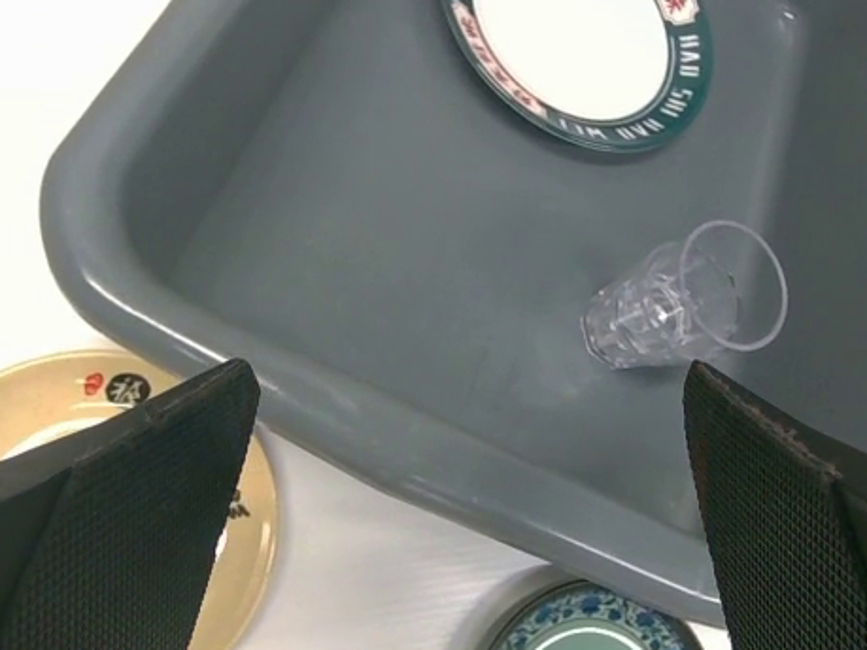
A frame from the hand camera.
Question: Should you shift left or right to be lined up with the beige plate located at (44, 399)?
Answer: left

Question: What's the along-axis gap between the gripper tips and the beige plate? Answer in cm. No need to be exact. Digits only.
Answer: 8

